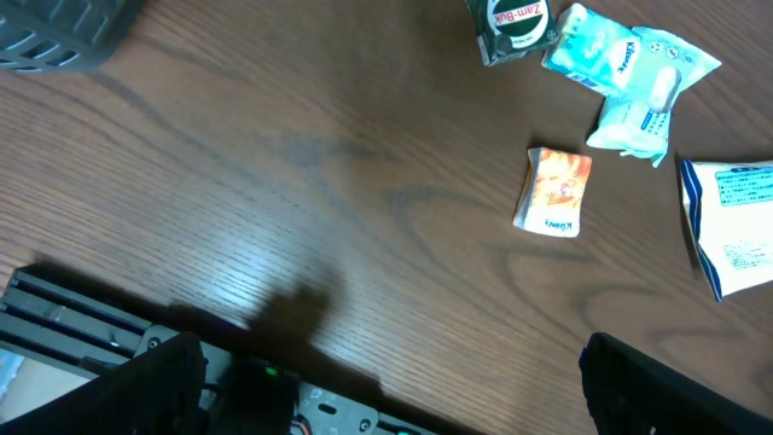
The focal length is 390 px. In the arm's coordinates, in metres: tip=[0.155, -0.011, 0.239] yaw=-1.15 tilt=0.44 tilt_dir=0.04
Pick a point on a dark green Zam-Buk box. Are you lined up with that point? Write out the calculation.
Dark green Zam-Buk box: pixel (516, 32)
Spot straight below the gripper: (338, 241)
Gap right in the image: about 0.146 m
Gap up in the image: about 0.180 m
Image right, in the arm's axes = (cos(yaw), sin(yaw)) = (cos(-1.15), sin(-1.15)) = (0.408, -0.913)
Image up, in the arm's axes = (-sin(yaw), cos(yaw)) = (0.913, 0.408)
Move = gap right * image right + gap up * image up = 0.146 * (0.408, -0.913) + 0.180 * (0.913, 0.408) = (0.224, -0.060) m
New position = tip + move = (0.155, -0.011) + (0.224, -0.060) = (0.379, -0.071) m
Distance to move = sqrt(0.224^2 + (-0.060)^2) = 0.232 m
Lined up (within 0.02 m)? 0.232 >= 0.02, so no
